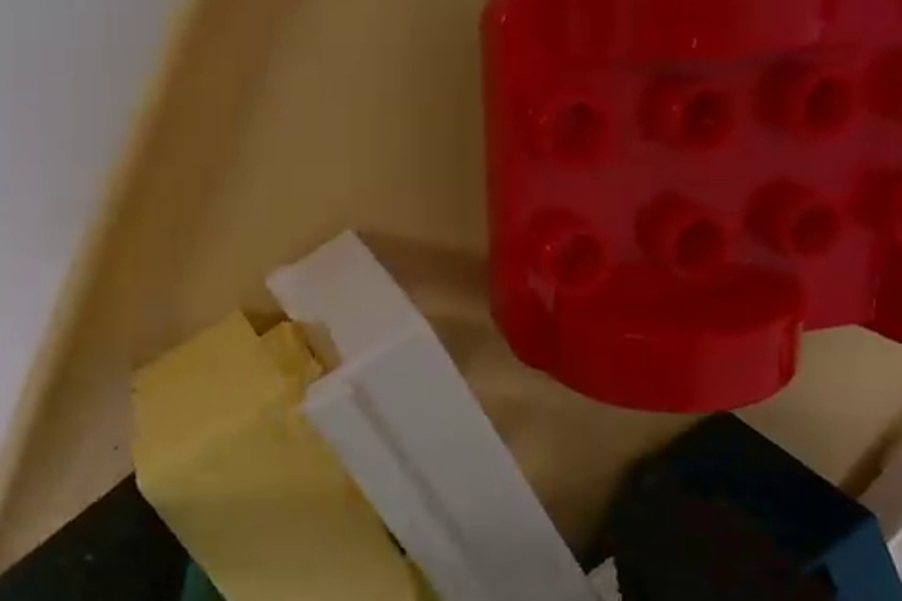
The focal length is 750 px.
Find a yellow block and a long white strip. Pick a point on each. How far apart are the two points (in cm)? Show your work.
Yellow block: pixel (237, 474), depth ≈ 8.5 cm
Long white strip: pixel (399, 413), depth ≈ 8.0 cm
Offset in the image plane ≈ 2.0 cm
Depth offset = 8.5 − 8.0 = 0.5 cm
Distance = √(offset in the image plane² + depth offset²) = √(2.0² + 0.5²) = 2.1 cm
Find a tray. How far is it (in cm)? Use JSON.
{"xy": [313, 111], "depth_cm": 10.6}
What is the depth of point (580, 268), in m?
0.094
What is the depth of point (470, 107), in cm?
10.9
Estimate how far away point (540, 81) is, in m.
0.088
